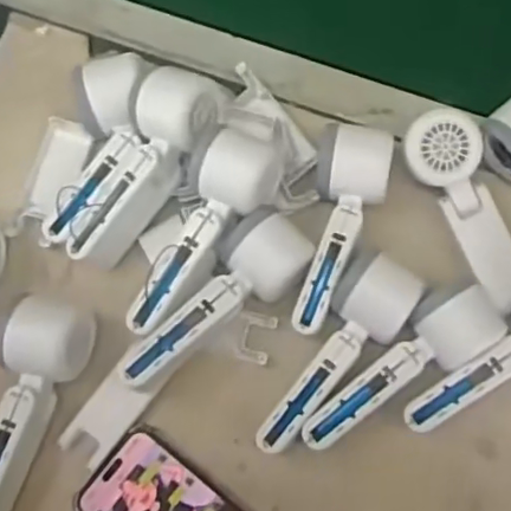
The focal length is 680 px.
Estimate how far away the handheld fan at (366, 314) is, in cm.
49.7
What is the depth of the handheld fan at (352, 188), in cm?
51.8
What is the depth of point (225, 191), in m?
0.475
